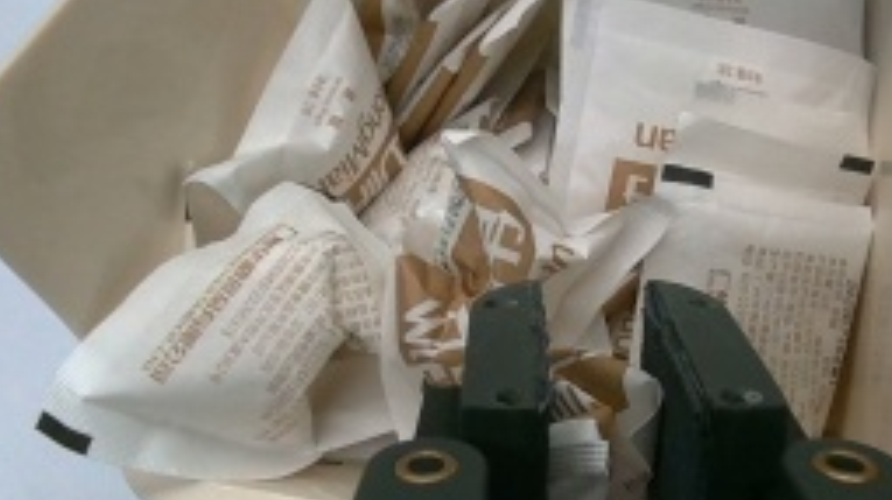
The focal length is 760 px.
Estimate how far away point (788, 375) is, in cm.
14.1
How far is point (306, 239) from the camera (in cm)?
13.3
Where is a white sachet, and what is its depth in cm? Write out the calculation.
Pixel: (180, 396)
Edge pixels: (163, 265), (301, 467)
Apparent span = sqrt((301 - 163)^2 + (467 - 265)^2) = 245 px
Real span ≈ 4.3 cm
Depth = focal length * real span / apparent span = 760 * 4.3 / 245 = 13.3 cm
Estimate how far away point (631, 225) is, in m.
0.129
